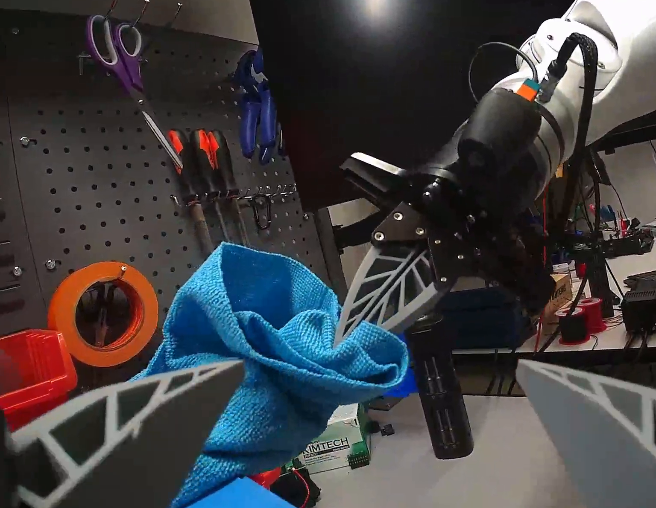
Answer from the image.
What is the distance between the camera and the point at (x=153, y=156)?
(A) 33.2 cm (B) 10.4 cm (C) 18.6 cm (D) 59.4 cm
D
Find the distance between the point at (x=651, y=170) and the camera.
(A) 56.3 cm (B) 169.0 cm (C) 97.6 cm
B
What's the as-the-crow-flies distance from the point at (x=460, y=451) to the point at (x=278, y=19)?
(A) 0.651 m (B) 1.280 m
A
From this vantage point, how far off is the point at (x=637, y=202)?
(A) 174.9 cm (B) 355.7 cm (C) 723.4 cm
A
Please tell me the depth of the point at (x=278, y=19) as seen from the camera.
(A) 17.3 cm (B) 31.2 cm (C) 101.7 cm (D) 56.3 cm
D
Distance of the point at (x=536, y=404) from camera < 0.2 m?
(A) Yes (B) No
A
